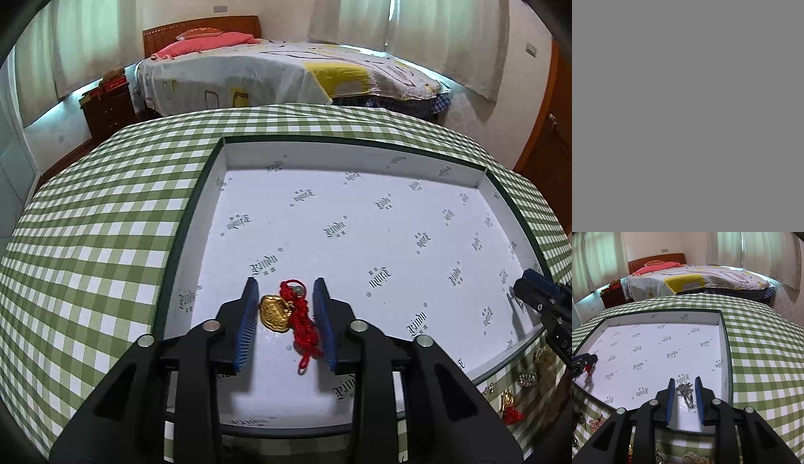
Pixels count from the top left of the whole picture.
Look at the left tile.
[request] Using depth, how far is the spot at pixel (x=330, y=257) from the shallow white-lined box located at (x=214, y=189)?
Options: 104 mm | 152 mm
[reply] 104 mm
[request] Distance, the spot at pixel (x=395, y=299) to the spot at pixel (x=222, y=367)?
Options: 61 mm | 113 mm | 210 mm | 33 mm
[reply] 113 mm
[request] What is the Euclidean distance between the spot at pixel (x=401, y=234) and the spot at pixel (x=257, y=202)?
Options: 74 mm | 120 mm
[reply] 120 mm
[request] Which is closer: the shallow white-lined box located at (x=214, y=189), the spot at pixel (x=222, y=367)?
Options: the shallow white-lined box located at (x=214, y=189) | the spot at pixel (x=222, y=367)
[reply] the spot at pixel (x=222, y=367)
